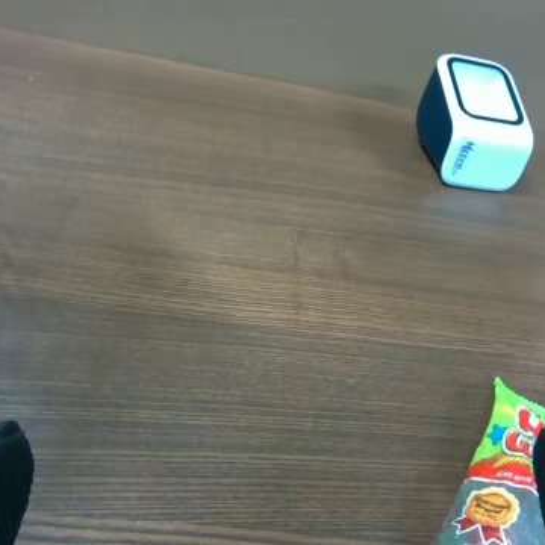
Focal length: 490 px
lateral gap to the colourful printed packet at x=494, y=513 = 95mm right.
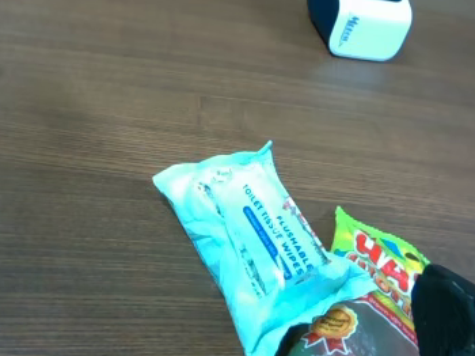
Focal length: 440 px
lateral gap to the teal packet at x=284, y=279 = 48mm right.
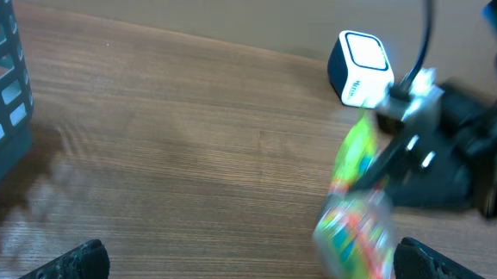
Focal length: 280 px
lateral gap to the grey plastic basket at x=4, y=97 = 194mm left.
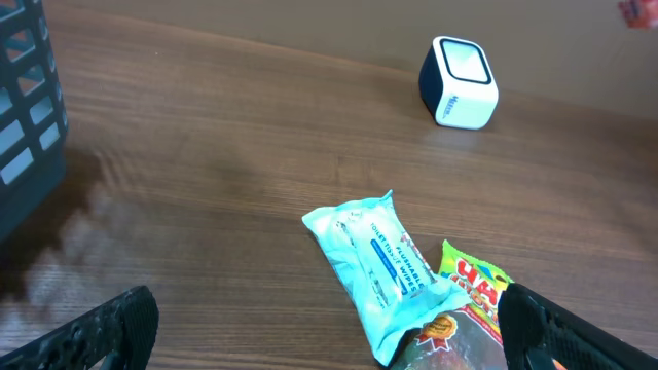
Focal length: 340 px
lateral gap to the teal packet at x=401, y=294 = 48mm right.
